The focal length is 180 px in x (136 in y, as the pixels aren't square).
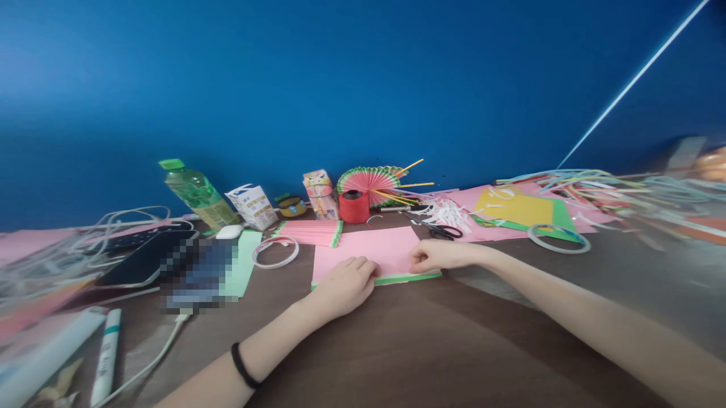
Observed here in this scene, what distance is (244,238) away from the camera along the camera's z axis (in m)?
0.387

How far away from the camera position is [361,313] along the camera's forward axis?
0.808 ft

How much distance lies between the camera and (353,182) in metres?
0.406

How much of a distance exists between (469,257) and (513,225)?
9.41 inches

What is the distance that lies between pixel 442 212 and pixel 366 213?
0.186 metres

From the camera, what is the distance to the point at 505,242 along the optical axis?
1.158ft

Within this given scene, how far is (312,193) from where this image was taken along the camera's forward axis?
17.20 inches

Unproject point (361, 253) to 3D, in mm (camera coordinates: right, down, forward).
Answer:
(9, 121, 347)

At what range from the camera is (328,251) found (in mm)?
353

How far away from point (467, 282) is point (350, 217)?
26.2cm

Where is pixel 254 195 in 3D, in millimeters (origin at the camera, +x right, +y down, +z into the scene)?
(-208, -28, 368)

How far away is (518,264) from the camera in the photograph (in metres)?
0.219

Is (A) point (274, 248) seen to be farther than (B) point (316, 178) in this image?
No

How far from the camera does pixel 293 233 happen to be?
397mm

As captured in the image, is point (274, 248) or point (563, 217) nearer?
point (274, 248)

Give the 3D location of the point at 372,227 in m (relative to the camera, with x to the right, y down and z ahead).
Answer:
(0.037, 0.065, 0.415)

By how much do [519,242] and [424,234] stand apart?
0.176m

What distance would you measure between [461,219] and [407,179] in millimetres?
1024

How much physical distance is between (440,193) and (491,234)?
198 millimetres

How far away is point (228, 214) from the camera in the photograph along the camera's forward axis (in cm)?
42.1
